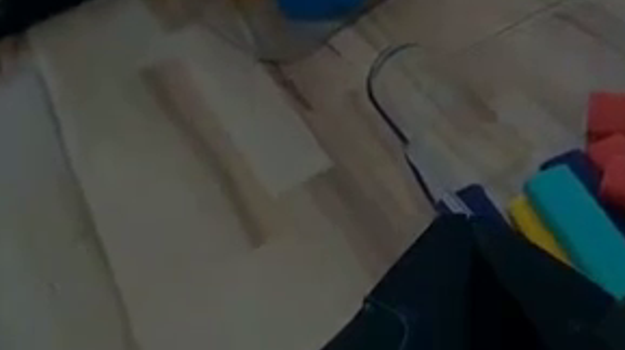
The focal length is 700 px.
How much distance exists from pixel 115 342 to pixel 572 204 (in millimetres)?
234

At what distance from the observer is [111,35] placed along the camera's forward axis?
0.57m

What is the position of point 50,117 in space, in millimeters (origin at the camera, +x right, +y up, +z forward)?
(-180, 41, 515)

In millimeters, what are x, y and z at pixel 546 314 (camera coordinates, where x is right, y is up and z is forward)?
(24, -14, 70)

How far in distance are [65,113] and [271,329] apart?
0.25m

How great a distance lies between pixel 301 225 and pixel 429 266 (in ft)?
1.00

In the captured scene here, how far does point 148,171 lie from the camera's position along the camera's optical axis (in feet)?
1.48

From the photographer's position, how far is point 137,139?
47.7cm

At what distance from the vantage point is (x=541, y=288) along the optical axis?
76 millimetres

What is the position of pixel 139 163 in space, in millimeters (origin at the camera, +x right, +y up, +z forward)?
(-106, 8, 459)

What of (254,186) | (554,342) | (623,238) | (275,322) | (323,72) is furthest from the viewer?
(323,72)

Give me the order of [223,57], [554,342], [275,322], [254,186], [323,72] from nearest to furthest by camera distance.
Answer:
[554,342]
[275,322]
[254,186]
[323,72]
[223,57]

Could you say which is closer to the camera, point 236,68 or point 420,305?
point 420,305

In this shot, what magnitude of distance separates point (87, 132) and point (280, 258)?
190mm

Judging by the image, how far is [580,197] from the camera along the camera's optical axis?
1.019ft

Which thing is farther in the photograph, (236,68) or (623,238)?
(236,68)

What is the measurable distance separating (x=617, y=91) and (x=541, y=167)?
92 millimetres

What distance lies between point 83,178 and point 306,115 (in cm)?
14.5

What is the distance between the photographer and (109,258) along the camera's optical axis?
412 millimetres

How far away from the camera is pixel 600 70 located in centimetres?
40.6

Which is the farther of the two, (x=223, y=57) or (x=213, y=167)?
(x=223, y=57)

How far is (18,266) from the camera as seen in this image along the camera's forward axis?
16.75 inches

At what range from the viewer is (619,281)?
0.915 ft
